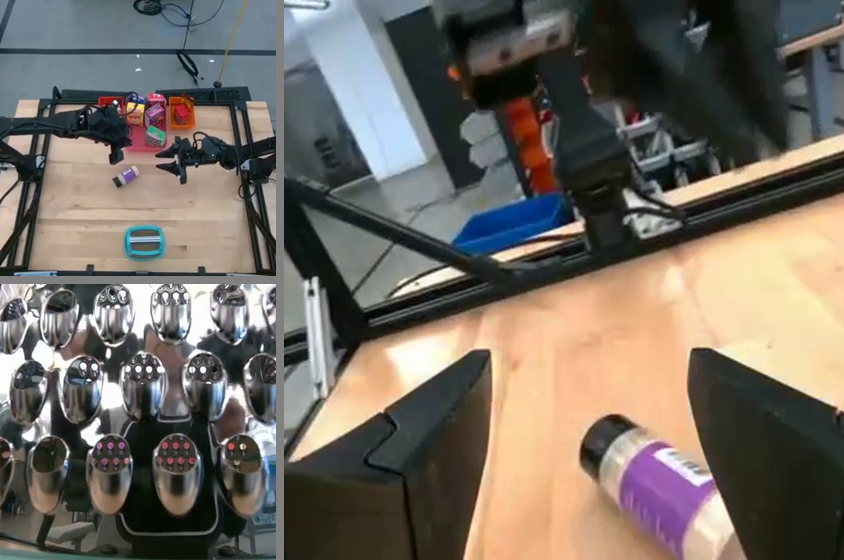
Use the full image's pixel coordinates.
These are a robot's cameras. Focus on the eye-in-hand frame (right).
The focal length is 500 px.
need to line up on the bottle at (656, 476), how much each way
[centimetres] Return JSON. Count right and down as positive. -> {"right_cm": 5.2, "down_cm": 13.6}
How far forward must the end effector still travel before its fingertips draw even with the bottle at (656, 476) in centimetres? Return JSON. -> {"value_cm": 11.9}
